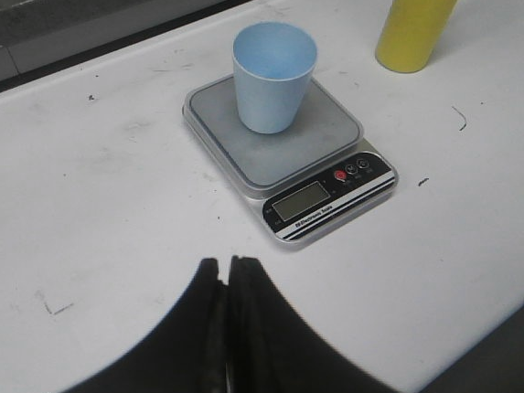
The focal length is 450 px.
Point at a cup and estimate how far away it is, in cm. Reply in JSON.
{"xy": [274, 53], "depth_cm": 42.3}
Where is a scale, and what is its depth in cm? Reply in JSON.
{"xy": [307, 177], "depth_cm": 43.2}
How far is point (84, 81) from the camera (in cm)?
52.8
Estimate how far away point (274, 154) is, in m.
0.430
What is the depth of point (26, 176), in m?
0.451
